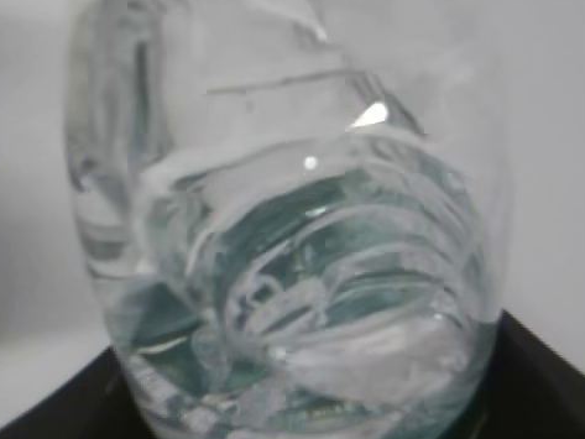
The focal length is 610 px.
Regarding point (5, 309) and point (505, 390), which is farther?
point (5, 309)

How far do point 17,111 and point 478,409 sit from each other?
22.3cm

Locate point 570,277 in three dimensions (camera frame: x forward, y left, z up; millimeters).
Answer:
(326, -152, -32)

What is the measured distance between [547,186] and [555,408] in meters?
0.278

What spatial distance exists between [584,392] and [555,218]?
269 mm

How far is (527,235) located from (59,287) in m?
0.243

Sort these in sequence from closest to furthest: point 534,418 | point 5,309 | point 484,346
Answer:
point 534,418 → point 484,346 → point 5,309

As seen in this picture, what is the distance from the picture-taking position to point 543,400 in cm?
8.1

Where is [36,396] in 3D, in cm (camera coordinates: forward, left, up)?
(20.9, 8.4, -5.9)

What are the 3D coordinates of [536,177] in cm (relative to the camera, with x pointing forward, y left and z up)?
(33.4, -13.7, 2.4)

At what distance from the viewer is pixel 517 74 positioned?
1.116 feet

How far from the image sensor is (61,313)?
0.227 metres

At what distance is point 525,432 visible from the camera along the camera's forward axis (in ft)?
0.285

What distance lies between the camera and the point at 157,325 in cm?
11.0

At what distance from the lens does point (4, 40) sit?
0.271 m

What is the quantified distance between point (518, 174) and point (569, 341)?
96 mm

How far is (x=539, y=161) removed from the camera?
0.333 meters

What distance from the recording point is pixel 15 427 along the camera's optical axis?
0.267 feet

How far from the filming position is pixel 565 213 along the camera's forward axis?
32.7 centimetres

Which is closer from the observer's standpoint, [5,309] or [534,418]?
[534,418]

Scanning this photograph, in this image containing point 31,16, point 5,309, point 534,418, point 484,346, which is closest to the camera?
point 534,418
